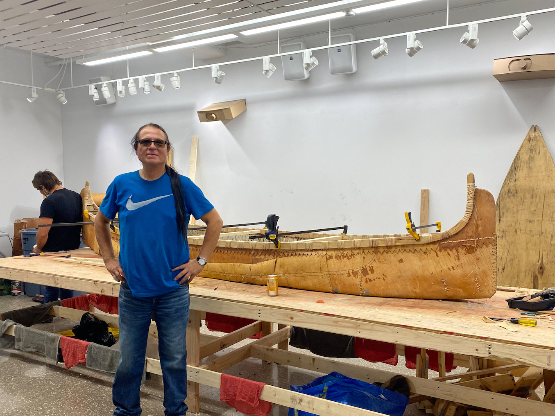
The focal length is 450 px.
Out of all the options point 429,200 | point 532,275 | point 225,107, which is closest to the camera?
point 532,275

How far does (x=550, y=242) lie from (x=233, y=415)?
346 centimetres

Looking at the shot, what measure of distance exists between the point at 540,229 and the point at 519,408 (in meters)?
2.63

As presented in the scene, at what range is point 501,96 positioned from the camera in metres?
4.80

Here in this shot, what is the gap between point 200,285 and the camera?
121 inches

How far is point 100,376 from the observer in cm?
354

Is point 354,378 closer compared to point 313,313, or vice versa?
point 313,313

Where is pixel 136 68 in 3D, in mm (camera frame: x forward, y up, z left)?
(7677, 2330, 2366)

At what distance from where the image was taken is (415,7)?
5.10 metres

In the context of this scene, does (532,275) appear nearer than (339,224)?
Yes

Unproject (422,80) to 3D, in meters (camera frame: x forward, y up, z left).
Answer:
(5.25, 1.46, -1.67)

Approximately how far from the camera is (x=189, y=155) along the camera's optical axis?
280 inches

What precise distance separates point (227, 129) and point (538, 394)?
501 centimetres

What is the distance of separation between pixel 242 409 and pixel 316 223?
11.9ft

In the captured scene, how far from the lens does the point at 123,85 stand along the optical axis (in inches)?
309

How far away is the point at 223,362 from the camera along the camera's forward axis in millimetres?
3010

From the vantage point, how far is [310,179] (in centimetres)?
599

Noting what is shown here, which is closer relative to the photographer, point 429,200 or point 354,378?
point 354,378

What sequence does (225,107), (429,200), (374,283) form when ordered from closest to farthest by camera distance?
(374,283)
(429,200)
(225,107)

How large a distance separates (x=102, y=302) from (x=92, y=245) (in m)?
0.60

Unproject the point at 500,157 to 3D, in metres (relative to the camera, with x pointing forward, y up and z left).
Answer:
(4.83, 0.54, -2.36)

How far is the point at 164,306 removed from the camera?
2482 mm

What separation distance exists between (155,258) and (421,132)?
3844mm
